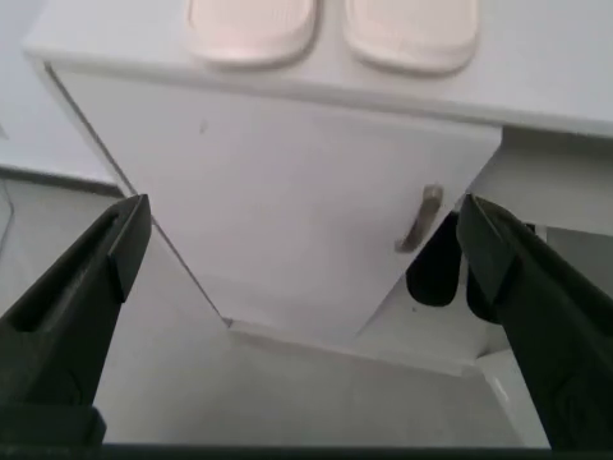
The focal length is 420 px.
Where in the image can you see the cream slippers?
(254,19)

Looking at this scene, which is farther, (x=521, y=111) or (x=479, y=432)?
(x=479, y=432)

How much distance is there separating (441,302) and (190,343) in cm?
59.1

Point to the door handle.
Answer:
[422,219]

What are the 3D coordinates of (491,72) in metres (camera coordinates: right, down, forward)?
(0.106, -0.091, 0.248)

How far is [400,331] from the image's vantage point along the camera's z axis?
0.822 m

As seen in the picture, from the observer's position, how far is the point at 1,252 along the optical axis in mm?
1038

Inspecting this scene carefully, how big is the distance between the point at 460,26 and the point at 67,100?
9.86 inches

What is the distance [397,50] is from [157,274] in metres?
0.910

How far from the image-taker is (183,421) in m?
0.892

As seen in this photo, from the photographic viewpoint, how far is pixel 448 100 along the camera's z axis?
0.237 meters

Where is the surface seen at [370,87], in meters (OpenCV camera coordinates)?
(0.036, -0.081, 0.239)

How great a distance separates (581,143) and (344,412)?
0.678 metres

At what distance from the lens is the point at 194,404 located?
35.63 inches

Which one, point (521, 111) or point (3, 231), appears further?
point (3, 231)

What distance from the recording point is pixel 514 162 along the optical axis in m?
0.495

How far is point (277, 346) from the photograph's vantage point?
956mm

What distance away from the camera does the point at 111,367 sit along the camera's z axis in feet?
3.047
